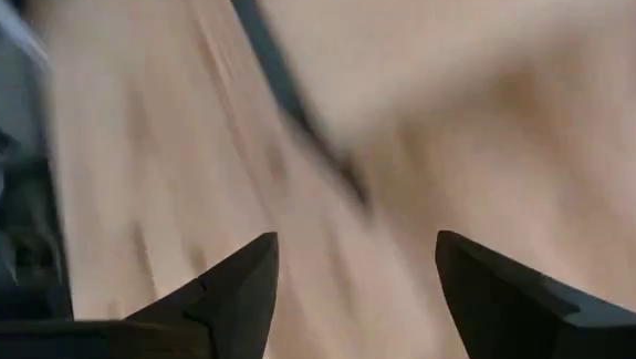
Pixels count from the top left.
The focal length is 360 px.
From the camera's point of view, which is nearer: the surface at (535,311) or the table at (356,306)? surface at (535,311)
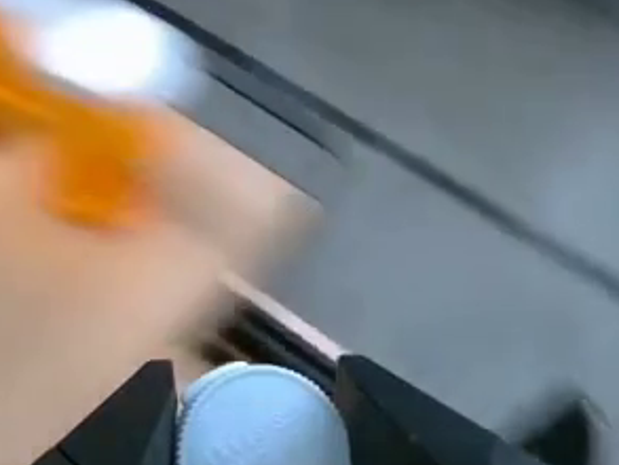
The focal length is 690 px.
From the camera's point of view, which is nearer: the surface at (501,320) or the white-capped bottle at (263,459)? white-capped bottle at (263,459)
